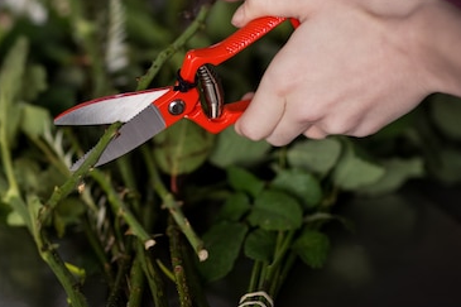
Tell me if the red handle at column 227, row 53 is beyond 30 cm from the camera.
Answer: yes
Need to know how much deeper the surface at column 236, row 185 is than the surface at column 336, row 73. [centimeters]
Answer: 10.6 cm.
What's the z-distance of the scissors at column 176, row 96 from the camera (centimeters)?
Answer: I'd say 56.1 cm.
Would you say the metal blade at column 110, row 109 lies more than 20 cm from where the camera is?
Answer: yes
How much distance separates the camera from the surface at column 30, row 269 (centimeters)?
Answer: It's 63.5 cm away.
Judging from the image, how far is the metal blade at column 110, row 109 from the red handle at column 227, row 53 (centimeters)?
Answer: Straight line: 6.3 cm.
